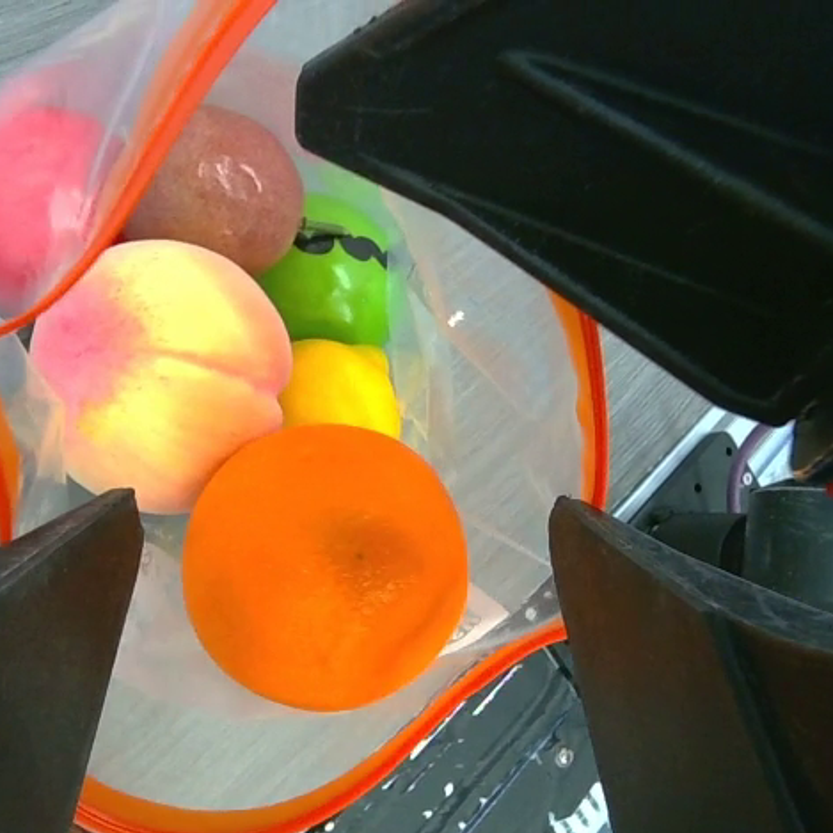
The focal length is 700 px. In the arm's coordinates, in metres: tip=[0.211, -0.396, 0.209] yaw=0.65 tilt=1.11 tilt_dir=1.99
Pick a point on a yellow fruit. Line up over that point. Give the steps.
Yellow fruit: pixel (340, 380)
Spot straight below the gripper: (173, 530)
Gap right in the image ≈ 0.037 m
Gap up in the image ≈ 0.051 m
Image right, in the arm's axes = (cos(yaw), sin(yaw)) = (cos(0.65), sin(0.65)) = (0.796, 0.605)
Image up, in the arm's axes = (-sin(yaw), cos(yaw)) = (-0.605, 0.796)
Move = gap right * image right + gap up * image up = 0.037 * (0.796, 0.605) + 0.051 * (-0.605, 0.796) = (-0.001, 0.063) m
Goal = tip + move = (0.211, -0.396) + (-0.001, 0.063) = (0.210, -0.333) m
Distance to move = sqrt((-0.001)^2 + 0.063^2) = 0.063 m
Already lined up (within 0.02 m)? 0.063 >= 0.02, so no
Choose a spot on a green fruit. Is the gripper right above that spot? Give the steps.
Green fruit: pixel (327, 288)
Spot straight below the gripper: (173, 530)
Gap right in the image ≈ 0.037 m
Gap up in the image ≈ 0.092 m
Image right, in the arm's axes = (cos(yaw), sin(yaw)) = (cos(0.65), sin(0.65)) = (0.796, 0.605)
Image up, in the arm's axes = (-sin(yaw), cos(yaw)) = (-0.605, 0.796)
Move = gap right * image right + gap up * image up = 0.037 * (0.796, 0.605) + 0.092 * (-0.605, 0.796) = (-0.026, 0.096) m
Goal = tip + move = (0.211, -0.396) + (-0.026, 0.096) = (0.185, -0.300) m
Distance to move = sqrt((-0.026)^2 + 0.096^2) = 0.099 m
Lined up (within 0.02 m)? 0.099 >= 0.02, so no
